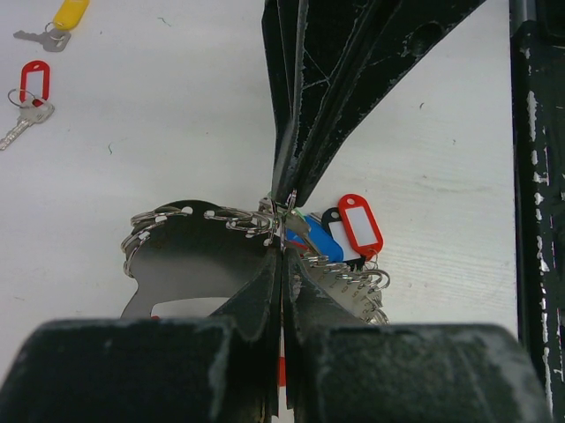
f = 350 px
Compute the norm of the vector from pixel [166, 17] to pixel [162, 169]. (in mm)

159

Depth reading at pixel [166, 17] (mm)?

315

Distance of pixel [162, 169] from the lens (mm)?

260

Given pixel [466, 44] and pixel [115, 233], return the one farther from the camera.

pixel [466, 44]

